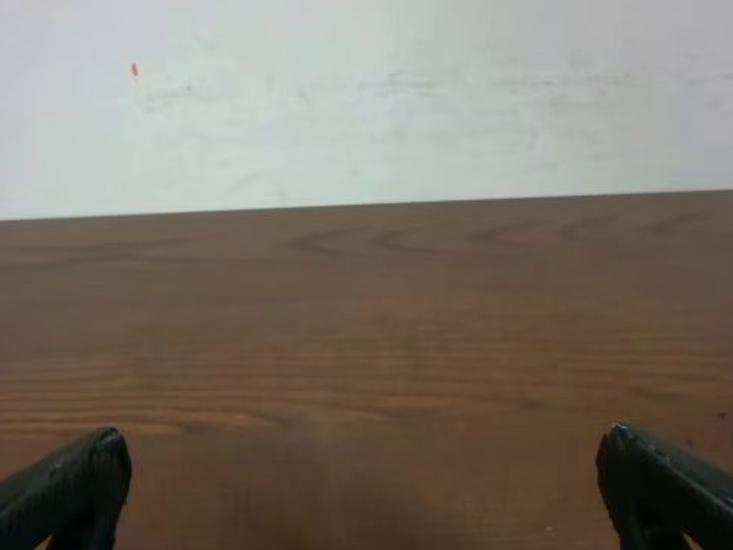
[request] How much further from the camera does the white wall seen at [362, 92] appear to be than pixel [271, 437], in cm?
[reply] Something like 22.2 cm.
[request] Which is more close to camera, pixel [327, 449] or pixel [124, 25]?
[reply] Pixel [327, 449] is closer.
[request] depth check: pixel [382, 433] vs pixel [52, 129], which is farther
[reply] I'd go with pixel [52, 129].
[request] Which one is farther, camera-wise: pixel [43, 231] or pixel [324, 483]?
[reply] Pixel [43, 231], by depth.
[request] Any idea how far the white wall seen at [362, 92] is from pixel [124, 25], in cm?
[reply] It comes to 24.1 cm.
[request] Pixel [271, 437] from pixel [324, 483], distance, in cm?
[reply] Estimated: 4.8 cm.
